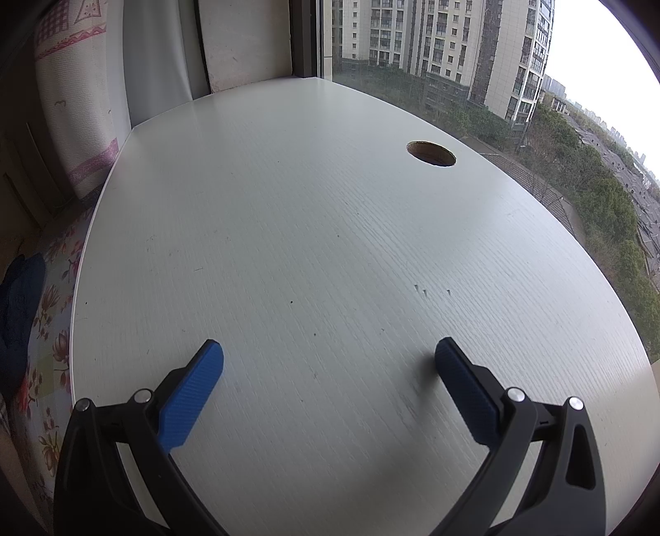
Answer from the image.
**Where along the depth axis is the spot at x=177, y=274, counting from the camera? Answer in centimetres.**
The depth is 14.5 centimeters.

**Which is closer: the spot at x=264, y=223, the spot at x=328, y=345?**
It's the spot at x=328, y=345.

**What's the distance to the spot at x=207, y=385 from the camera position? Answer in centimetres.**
Approximately 9.0 centimeters.

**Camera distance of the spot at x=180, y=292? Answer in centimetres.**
About 13.7 centimeters.

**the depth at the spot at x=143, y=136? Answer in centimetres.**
Somewhere near 31.9 centimeters.

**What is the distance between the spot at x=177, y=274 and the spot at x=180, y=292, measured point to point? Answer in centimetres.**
Straight line: 1.5 centimeters.

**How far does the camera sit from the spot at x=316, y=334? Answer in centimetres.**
Roughly 12.3 centimeters.

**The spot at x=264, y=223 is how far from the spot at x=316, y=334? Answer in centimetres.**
~8.8 centimeters

